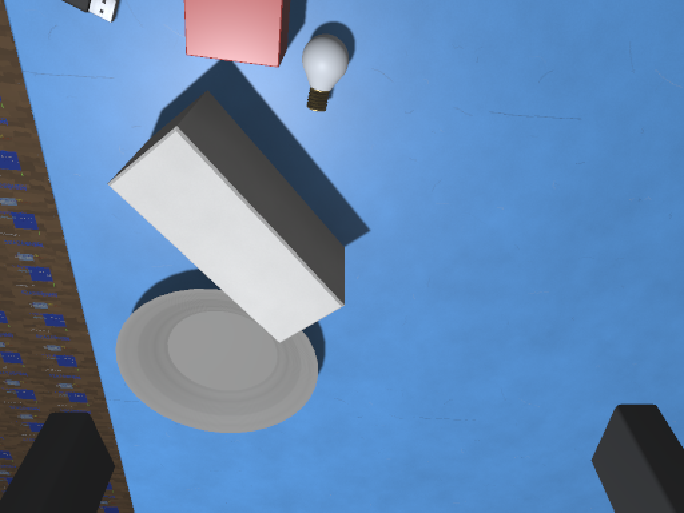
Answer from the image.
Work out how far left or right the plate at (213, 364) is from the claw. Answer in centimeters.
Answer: left: 10.8 cm
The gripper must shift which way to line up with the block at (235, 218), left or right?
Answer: left
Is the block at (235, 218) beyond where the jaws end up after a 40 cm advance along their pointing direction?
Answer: no
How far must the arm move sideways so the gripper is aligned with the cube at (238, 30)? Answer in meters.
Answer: left: 0.051 m
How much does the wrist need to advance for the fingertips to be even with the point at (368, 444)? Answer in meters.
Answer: approx. 0.220 m
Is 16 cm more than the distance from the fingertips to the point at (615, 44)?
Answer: no
